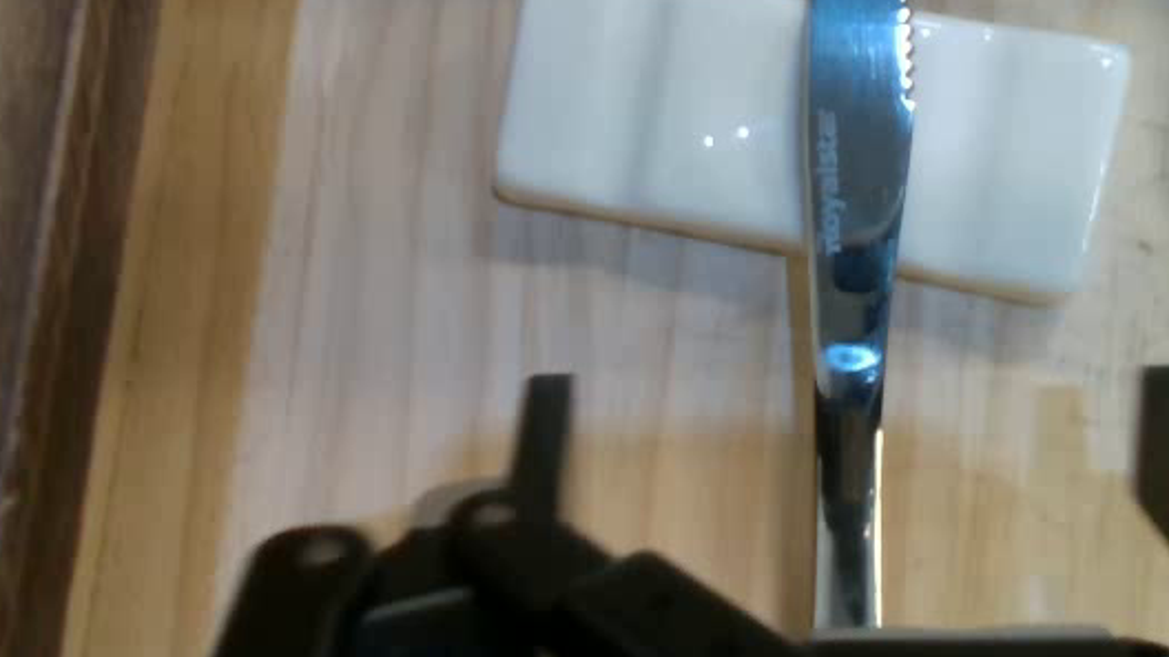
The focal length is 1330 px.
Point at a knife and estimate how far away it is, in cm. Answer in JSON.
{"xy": [853, 96], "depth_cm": 23.0}
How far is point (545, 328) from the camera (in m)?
0.25
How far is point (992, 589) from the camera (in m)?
0.24
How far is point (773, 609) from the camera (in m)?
0.24
